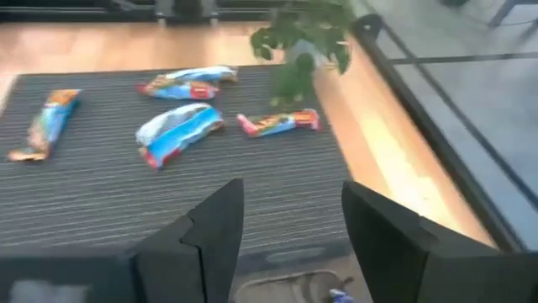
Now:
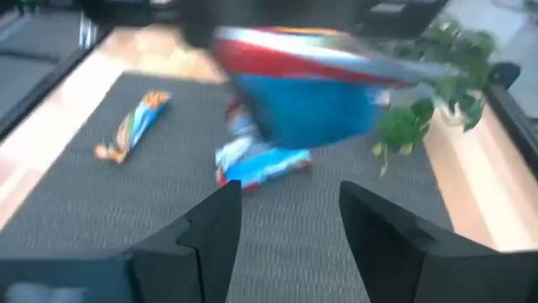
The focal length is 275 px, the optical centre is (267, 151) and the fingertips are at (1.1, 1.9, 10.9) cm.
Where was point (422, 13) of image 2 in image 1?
out of view
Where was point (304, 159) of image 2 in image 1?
[217, 121]
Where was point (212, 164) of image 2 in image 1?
[134, 144]
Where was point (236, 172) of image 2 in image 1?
[159, 146]
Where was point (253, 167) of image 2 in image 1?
[174, 138]
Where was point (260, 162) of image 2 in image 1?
[179, 133]
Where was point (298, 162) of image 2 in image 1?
[212, 124]
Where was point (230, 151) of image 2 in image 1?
[150, 129]
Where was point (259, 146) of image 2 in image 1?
[174, 118]
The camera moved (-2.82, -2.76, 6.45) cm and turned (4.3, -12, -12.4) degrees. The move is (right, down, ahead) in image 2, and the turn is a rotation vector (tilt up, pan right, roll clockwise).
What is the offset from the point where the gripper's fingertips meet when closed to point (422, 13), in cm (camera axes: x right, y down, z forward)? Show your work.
Match in image 1: out of view, so can't triangulate
Depth ~ 15.3 cm
Right of the camera = (x - centre x) * depth / focal length = (422 - 267) * 15.3 / 275 = 8.6 cm
Down from the camera = (y - centre y) * depth / focal length = (13 - 151) * 15.3 / 275 = -7.7 cm
From the fingertips = (right, down, depth) - fingertips = (8.6, -7.7, 15.3) - (1.1, 1.9, 10.9) = (7.5, -9.6, 4.4) cm
Would the fingertips close on that exact spot? no
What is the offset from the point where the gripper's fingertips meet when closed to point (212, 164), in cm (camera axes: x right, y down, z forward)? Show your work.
Match in image 1: (134, 144)
Lens distortion: small
Without the rotation = (134, 144) rotated by (-4.3, 12, 12.4) degrees = (201, 144)
Shift in y = 144 - 164 = -20 px
Pixels from centre = 144 - 151 = -7 px
Depth = (focal length * move down - pixels from centre * move ahead) / shift = (275 * (-2.76) - (-7) * 6.45) / (-20) = (-759 - (-45.15)) / (-20) = -713.85 / (-20) = 35.7 cm
Right of the camera = (x - centre x) * depth / focal length = (212 - 267) * 35.7 / 275 = -7.1 cm
Down from the camera = (y - centre y) * depth / focal length = (164 - 151) * 35.7 / 275 = 1.7 cm
From the fingertips = (right, down, depth) - fingertips = (-7.1, 1.7, 35.7) - (1.1, 1.9, 10.9) = (-8.2, -0.2, 24.8) cm
Would the fingertips close on that exact spot? no
